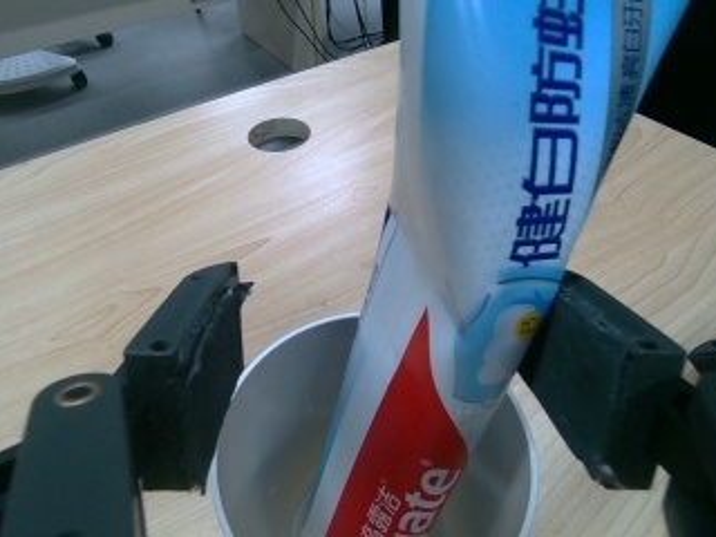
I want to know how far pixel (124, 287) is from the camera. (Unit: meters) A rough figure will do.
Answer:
0.28 m
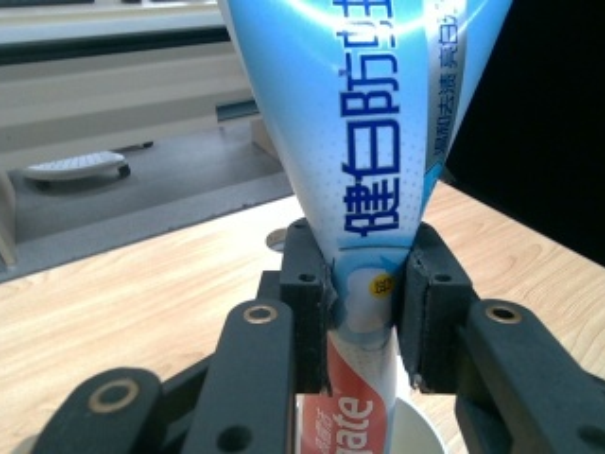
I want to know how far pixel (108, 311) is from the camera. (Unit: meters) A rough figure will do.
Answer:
0.38 m
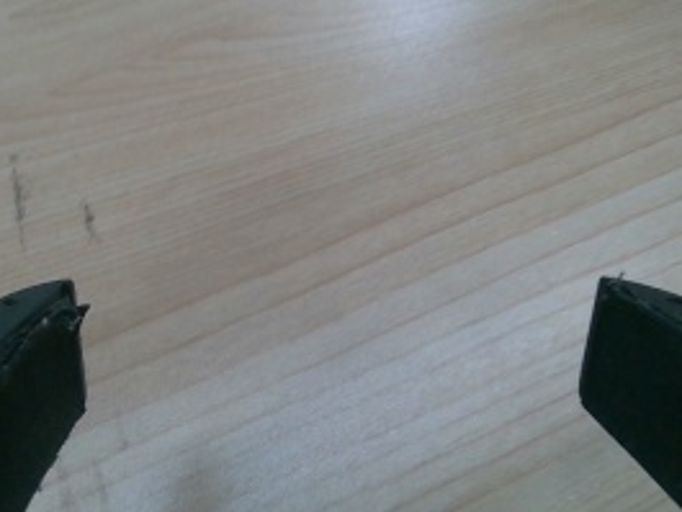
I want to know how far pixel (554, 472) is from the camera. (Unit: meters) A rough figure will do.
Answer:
0.13 m
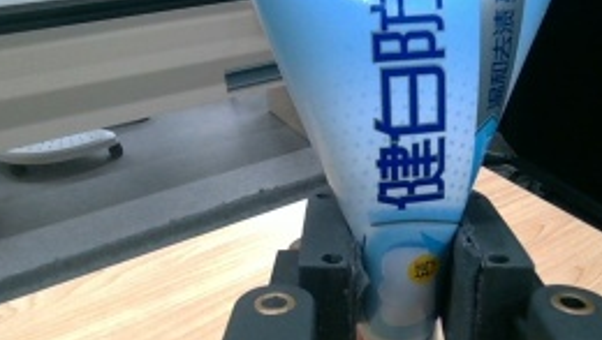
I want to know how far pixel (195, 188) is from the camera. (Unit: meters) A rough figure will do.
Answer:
1.80 m
